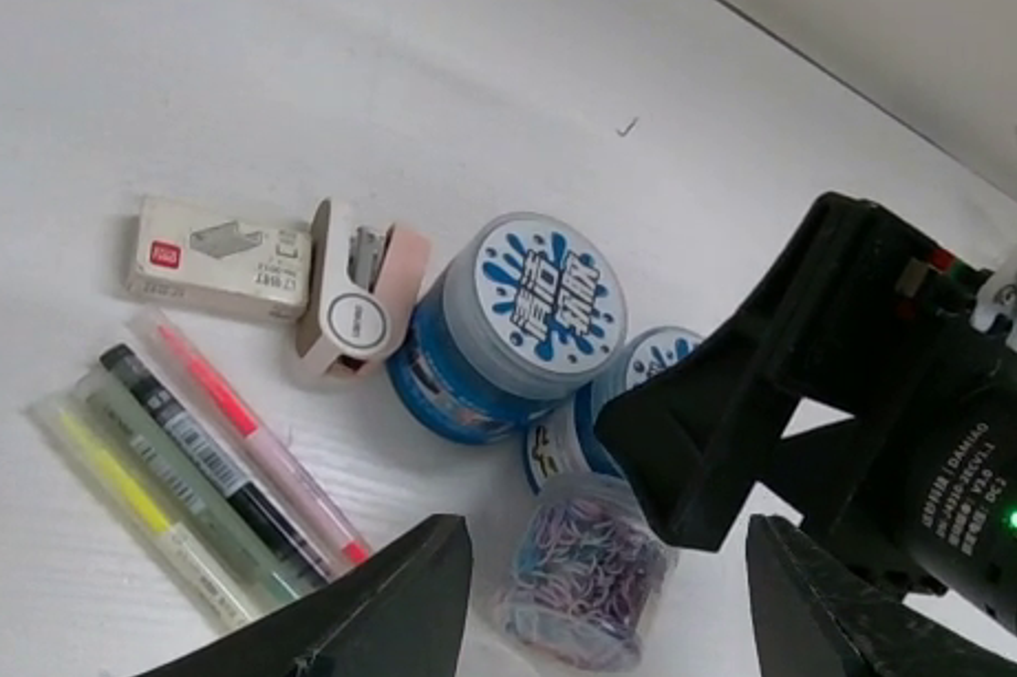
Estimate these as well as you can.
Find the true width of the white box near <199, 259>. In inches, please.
Approximately 1.3 inches.
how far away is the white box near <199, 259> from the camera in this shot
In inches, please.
11.0 inches from the camera.
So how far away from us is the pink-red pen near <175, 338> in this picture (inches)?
Maybe 10.9 inches.
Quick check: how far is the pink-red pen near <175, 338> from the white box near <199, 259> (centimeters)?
Estimated: 2.7 centimeters.
